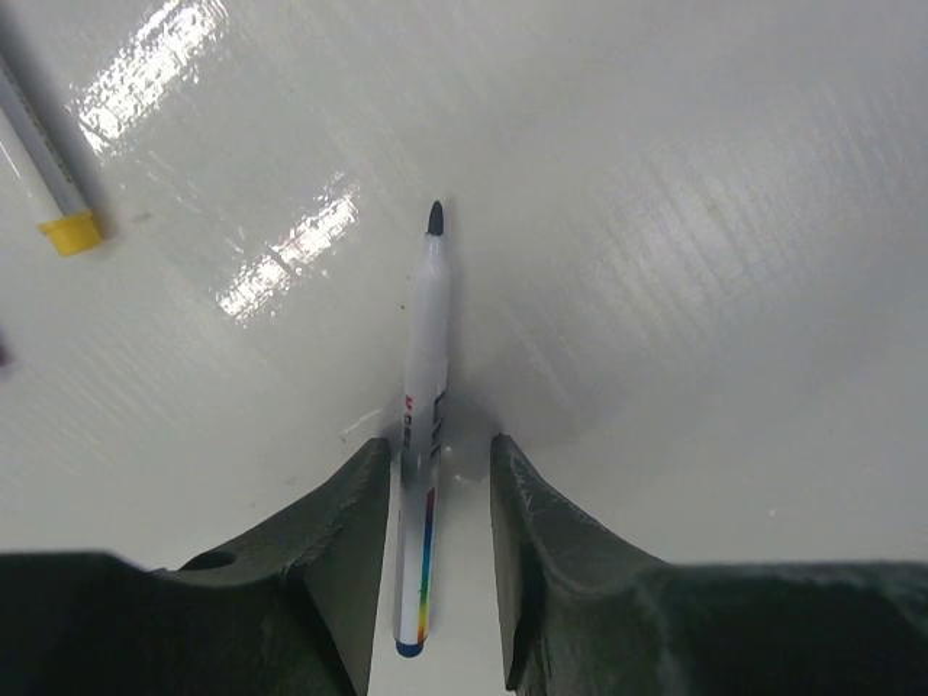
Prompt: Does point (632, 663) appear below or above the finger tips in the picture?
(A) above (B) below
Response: B

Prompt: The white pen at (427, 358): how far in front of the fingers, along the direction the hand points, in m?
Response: 0.009 meters.

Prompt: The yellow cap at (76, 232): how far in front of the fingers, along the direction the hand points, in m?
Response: 0.019 meters.

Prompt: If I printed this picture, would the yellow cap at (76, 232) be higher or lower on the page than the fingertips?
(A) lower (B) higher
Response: B

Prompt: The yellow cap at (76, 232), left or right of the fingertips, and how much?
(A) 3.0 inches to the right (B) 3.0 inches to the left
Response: B

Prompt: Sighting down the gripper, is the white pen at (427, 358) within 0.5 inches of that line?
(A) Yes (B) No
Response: B

